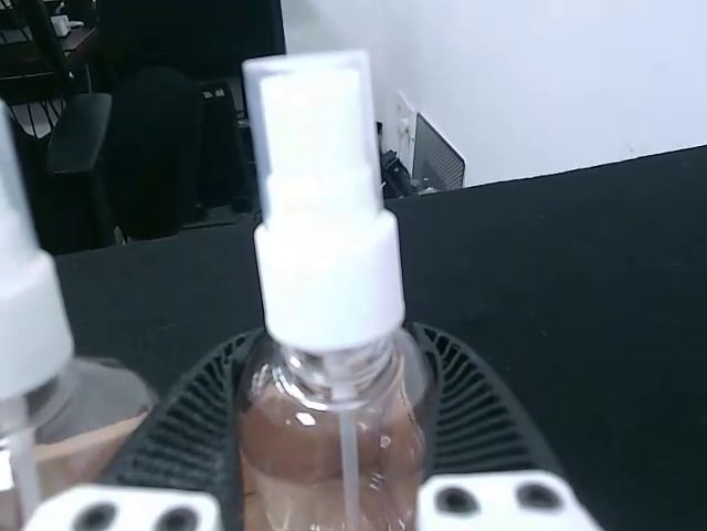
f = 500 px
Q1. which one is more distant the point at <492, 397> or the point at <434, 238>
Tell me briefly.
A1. Looks like the point at <434, 238>.

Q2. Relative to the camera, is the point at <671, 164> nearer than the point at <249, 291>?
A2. no

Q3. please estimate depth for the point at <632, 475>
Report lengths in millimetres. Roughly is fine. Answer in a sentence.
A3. It's about 181 millimeters away.

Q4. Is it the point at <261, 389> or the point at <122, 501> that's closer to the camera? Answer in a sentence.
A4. The point at <122, 501> is nearer the lens.

